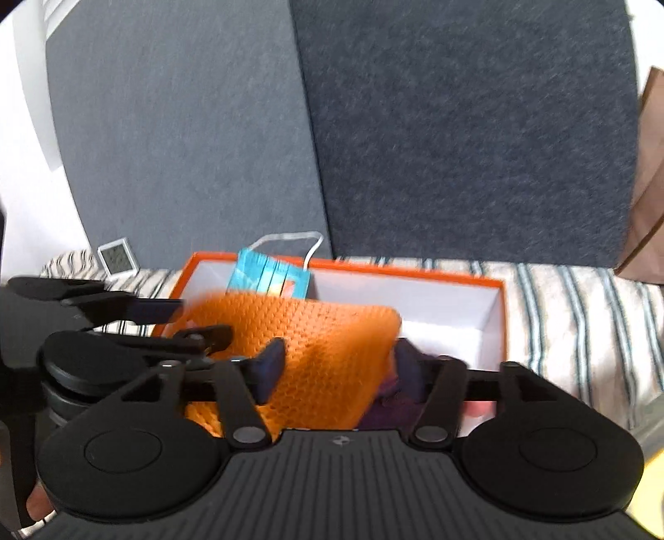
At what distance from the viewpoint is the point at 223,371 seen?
0.274ft

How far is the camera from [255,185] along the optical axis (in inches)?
13.00

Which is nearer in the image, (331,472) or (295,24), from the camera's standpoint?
(331,472)

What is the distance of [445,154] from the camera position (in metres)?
0.284

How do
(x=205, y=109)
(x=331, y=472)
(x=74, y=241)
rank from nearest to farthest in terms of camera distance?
(x=331, y=472)
(x=205, y=109)
(x=74, y=241)

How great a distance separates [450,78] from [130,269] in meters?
0.541

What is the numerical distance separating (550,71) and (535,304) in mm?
249

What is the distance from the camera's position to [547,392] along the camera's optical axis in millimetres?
65

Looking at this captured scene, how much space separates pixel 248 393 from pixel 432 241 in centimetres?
30.4

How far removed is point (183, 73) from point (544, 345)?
511 mm

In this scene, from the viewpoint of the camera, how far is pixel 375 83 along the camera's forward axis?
26.0cm

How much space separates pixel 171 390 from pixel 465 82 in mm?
313

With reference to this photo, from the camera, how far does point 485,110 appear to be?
0.812 feet

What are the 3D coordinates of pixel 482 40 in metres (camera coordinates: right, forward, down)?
(0.134, 0.211, -0.214)

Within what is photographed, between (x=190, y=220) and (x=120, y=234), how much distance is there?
0.174 m

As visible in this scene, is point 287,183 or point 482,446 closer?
point 482,446

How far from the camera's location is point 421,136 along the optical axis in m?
0.278

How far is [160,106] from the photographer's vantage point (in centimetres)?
31.2

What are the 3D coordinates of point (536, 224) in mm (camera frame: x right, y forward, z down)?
(222, 299, -50)

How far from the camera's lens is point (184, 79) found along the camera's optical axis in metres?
0.290

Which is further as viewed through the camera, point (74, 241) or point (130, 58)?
point (74, 241)

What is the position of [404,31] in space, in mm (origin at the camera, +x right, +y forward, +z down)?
(62, 228, -226)

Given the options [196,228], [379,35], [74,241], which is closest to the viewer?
[379,35]
